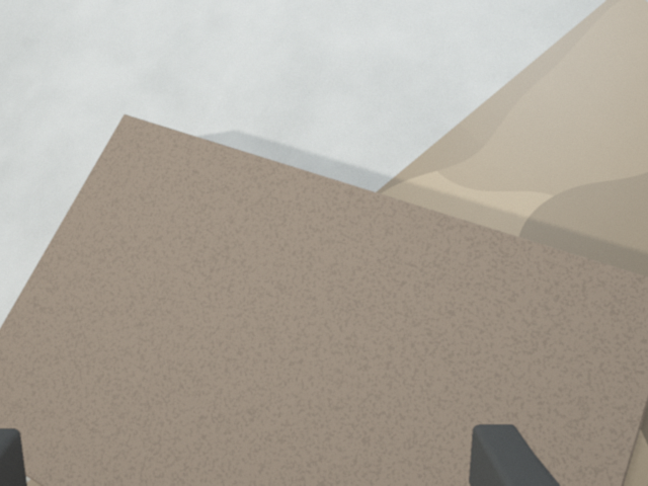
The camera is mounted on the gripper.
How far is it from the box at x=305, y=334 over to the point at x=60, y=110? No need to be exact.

Around 8in, point to point.

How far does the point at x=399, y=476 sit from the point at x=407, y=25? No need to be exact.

Best guess: 8in.

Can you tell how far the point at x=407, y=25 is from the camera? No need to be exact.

It's roughly 11in from the lens.

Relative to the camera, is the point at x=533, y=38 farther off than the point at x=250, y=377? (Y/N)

Y

